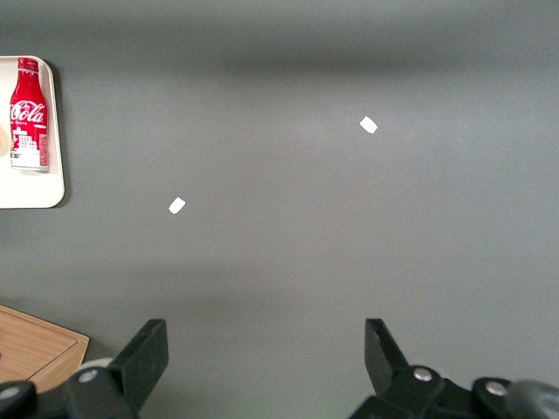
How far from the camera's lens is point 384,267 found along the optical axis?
609 millimetres

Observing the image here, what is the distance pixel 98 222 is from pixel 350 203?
429 mm

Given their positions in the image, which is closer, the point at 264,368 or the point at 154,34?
the point at 154,34

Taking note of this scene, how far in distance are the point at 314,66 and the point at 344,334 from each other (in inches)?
18.41

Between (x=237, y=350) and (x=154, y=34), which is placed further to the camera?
(x=237, y=350)

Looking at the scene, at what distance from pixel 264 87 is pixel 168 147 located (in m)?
0.19

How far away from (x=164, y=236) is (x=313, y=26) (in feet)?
1.39

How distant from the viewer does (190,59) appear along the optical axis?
1.830 feet

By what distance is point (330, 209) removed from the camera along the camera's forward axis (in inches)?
23.33

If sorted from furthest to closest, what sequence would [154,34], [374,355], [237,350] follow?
[237,350] > [154,34] > [374,355]

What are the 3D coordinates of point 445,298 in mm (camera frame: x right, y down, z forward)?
(286, 162, 619)

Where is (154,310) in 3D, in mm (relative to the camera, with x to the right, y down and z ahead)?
(-231, 183, 615)

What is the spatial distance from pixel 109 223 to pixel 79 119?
0.18m

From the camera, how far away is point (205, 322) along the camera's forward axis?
2.025ft

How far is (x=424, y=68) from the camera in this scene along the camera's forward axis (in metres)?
0.56

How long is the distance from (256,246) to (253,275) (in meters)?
0.05

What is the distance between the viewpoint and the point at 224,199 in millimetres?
588

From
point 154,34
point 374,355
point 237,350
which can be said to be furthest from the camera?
point 237,350

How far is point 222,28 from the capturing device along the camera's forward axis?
0.55 m

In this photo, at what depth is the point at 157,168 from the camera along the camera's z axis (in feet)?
1.90

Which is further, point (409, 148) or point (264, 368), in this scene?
point (264, 368)

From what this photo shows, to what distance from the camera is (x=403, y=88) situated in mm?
568

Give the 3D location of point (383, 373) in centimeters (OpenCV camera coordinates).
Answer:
(3.2, 5.5, 11.5)
